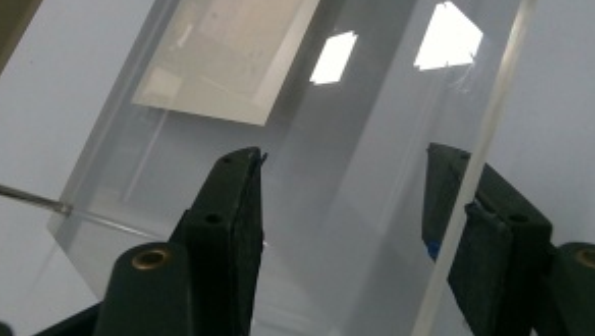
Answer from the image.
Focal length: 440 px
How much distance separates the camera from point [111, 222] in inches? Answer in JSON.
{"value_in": 9.2}
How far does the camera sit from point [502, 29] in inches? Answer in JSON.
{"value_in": 5.8}
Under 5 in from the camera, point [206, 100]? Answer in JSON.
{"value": false}
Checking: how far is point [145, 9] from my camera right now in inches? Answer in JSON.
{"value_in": 11.4}
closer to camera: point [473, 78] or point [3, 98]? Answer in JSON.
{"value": "point [473, 78]"}
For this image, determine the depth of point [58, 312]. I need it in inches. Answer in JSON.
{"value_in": 9.1}
